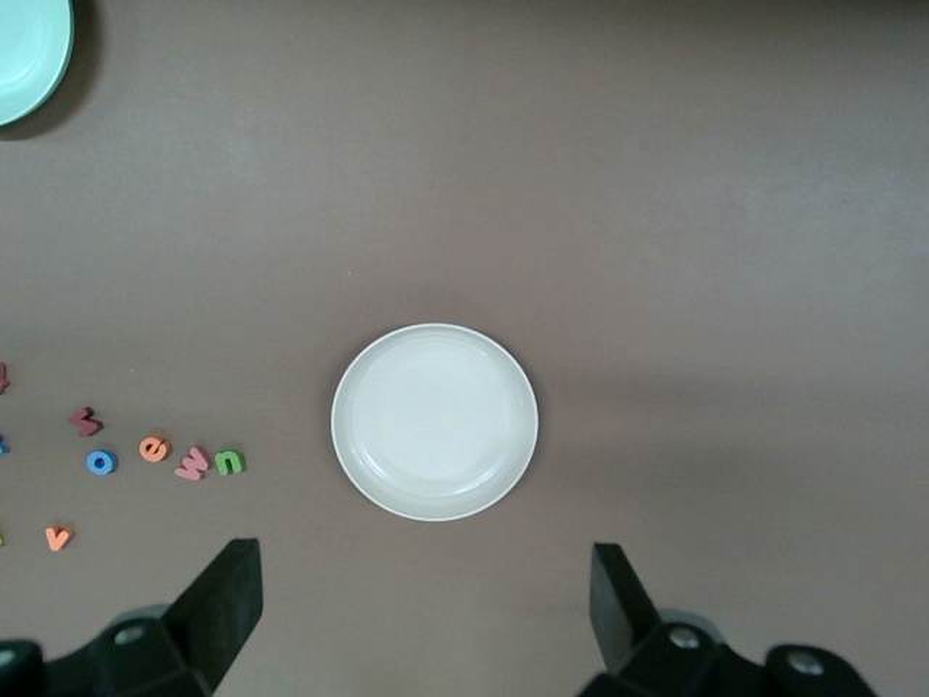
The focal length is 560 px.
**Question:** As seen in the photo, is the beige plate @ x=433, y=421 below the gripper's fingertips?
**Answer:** no

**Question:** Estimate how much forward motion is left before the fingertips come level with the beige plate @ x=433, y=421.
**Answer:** 395 mm

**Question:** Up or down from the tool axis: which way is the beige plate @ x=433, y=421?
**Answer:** down

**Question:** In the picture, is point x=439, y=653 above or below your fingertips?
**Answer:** below

